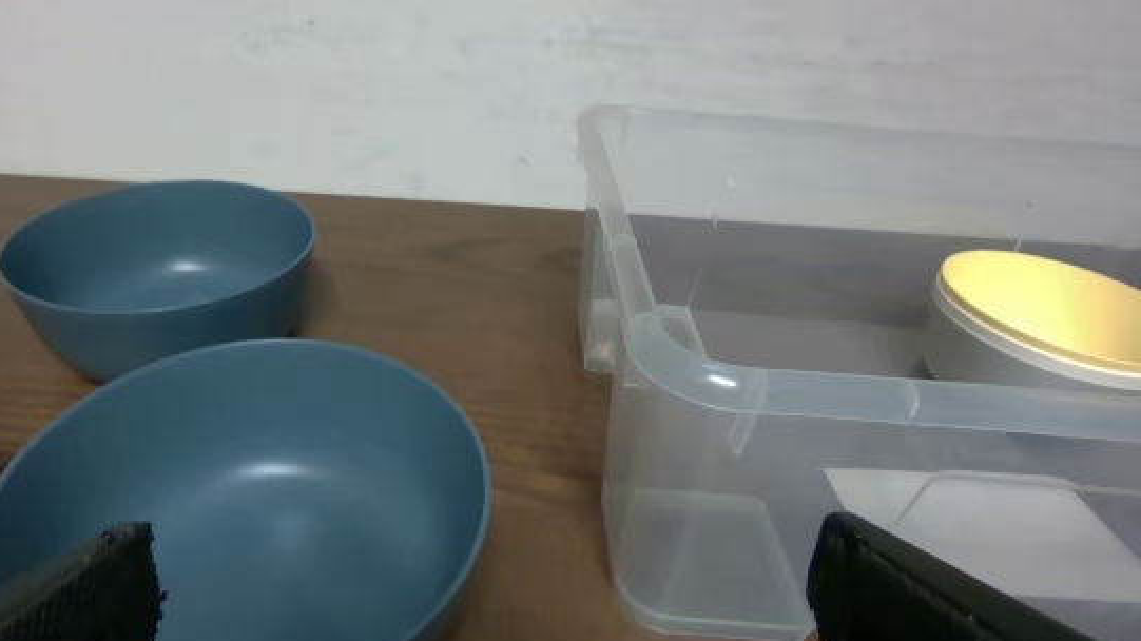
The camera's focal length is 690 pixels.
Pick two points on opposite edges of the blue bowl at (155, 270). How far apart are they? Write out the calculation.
Physical size ≈ 15.8 cm
Opposite edges: (21, 307), (315, 231)
Apparent size = √((315 − 21)² + (307 − 231)²) = 304 px
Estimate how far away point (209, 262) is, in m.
0.471
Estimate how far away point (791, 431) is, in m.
0.194
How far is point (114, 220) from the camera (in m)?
0.440
